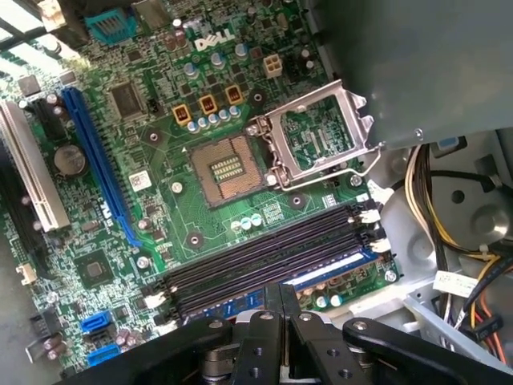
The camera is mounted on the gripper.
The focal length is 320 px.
Question: Tell me how wide the empty processor socket is.
(A) 1.5 inches
(B) 0.9 inches
Answer: (A) 1.5 inches

Question: i need the depth for the empty processor socket
(A) 51.2 inches
(B) 15.4 inches
(C) 8.5 inches
(D) 28.1 inches
Answer: (C) 8.5 inches

